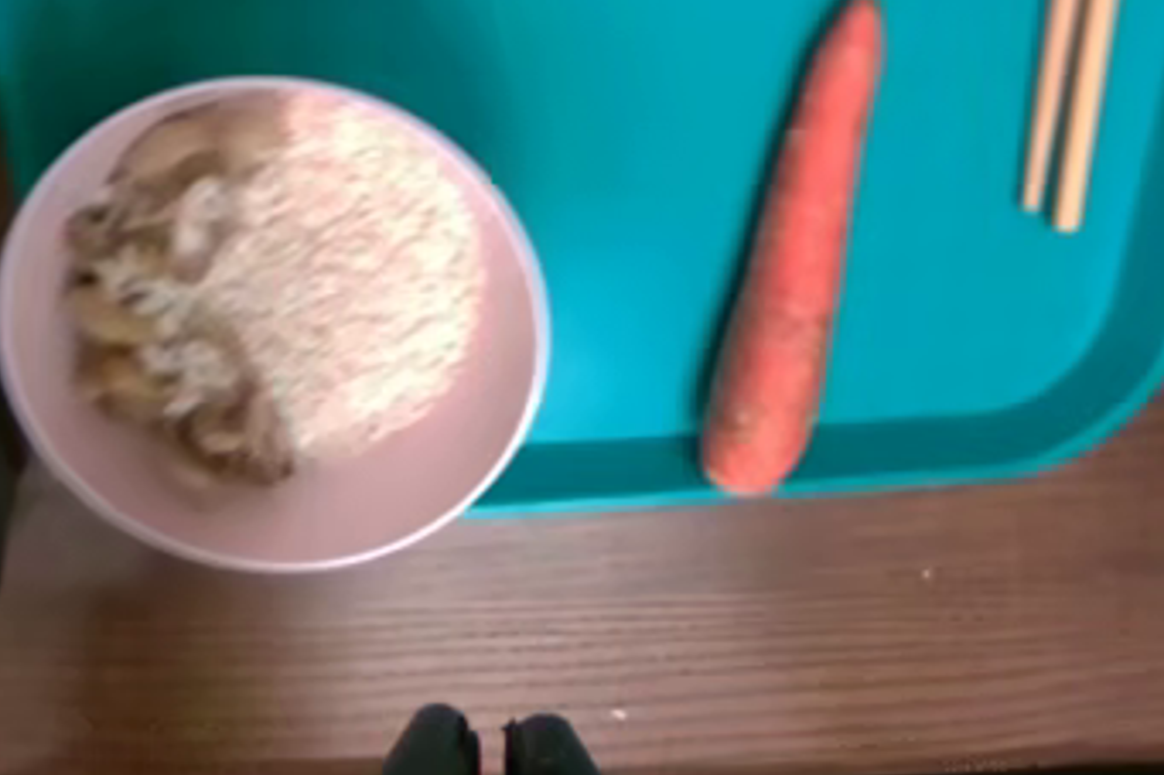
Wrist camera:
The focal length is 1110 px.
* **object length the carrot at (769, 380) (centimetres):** 12.3
